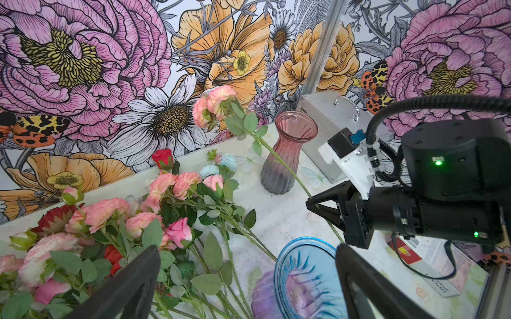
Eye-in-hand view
1. Which side would I find the pink vase on relative to my fingers, left or right?
right
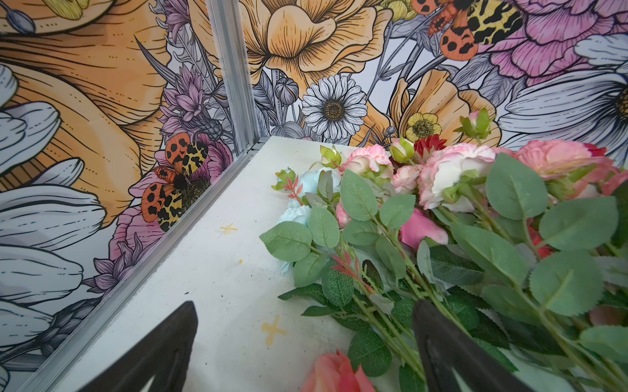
2. Which side would I find the leaf at pixel (369, 354) on relative to my fingers, left or right?
right
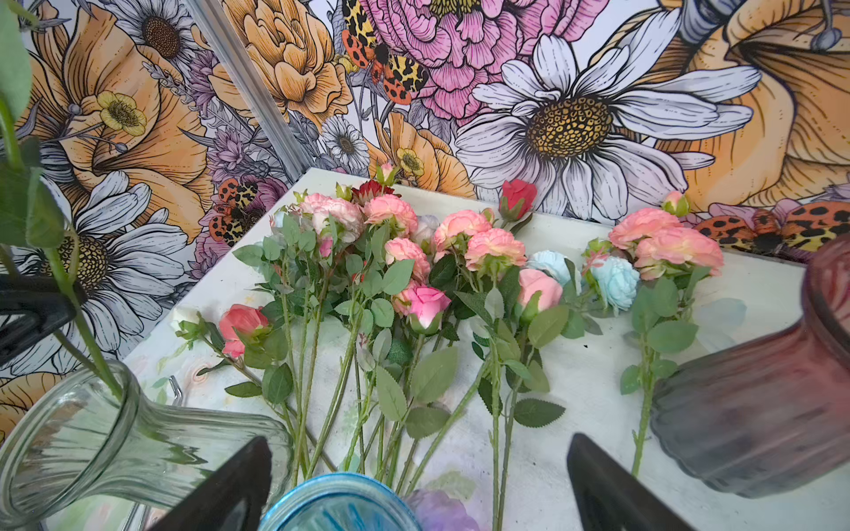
3. Which side would I find the red rose at pixel (518, 190) on relative to my fingers, left or right?
right
